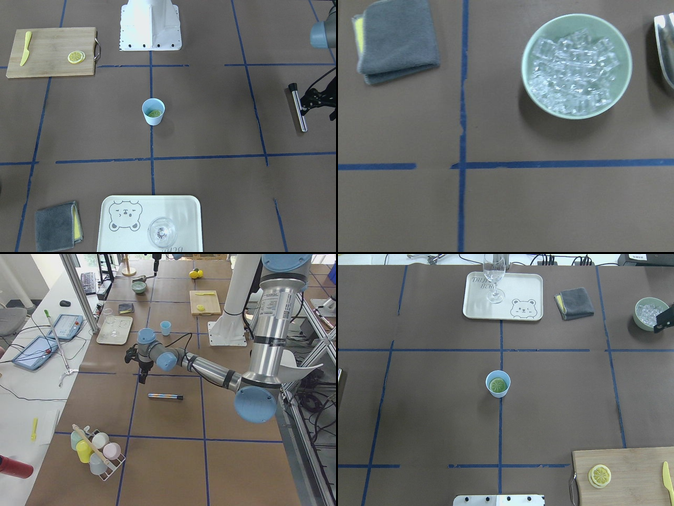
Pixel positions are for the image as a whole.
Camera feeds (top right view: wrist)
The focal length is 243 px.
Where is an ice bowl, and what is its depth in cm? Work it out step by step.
Pixel: (525, 65)
Endpoints: (521, 66), (632, 66)
Size in the image = 632 - 521 = 111 px
Real size ≈ 13.7 cm
Depth = focal length · real size / size in the image = 243 · 13.7 / 111 = 30.0 cm
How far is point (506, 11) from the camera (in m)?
0.382
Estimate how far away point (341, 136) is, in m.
0.387
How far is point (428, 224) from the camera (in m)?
0.362
